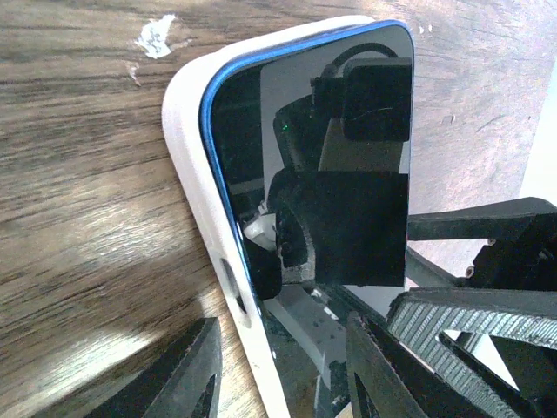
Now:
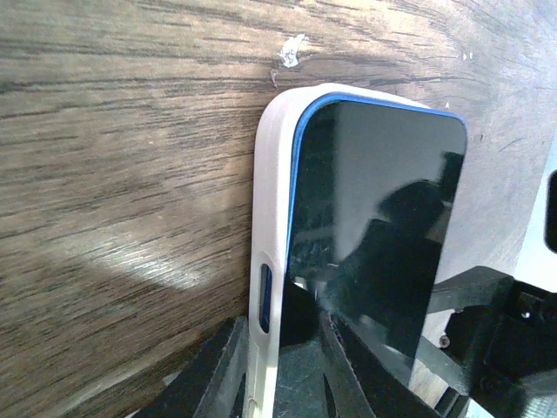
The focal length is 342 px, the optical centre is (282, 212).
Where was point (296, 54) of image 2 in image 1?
[165, 40]
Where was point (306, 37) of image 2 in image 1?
[178, 17]
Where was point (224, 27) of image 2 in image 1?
[31, 9]
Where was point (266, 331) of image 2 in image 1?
moved
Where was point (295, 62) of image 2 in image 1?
[165, 50]
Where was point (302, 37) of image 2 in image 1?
[171, 18]
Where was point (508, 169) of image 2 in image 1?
[489, 149]
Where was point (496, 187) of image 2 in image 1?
[475, 170]
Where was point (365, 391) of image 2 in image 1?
on the gripper
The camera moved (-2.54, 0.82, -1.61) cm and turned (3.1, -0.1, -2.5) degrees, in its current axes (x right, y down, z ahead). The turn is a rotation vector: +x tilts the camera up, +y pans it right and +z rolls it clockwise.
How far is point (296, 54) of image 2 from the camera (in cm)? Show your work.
In image 1: (165, 40)
Lens distortion: small
Without the rotation = (165, 40) rotated by (-3.1, 0.1, 2.5) degrees = (176, 58)
Disparity in x = 176 - 296 = -120 px
Pixels from centre = 176 - 282 = -106 px
Depth = (focal length * move right - pixels from centre * move ahead) / disparity = (342 * (-2.54) - (-106) * (-1.61)) / (-120) = (-868.68 - 170.66) / (-120) = -1039.34 / (-120) = 8.7 cm
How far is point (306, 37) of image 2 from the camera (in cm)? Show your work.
In image 1: (178, 17)
Lens distortion: small
Without the rotation = (178, 17) rotated by (-3.1, 0.1, 2.5) degrees = (190, 37)
Disparity in x = 190 - 306 = -116 px
Pixels from centre = 190 - 282 = -92 px
Depth = (focal length * move right - pixels from centre * move ahead) / disparity = (342 * (-2.54) - (-92) * (-1.61)) / (-116) = (-868.68 - 148.12) / (-116) = -1016.8 / (-116) = 8.8 cm
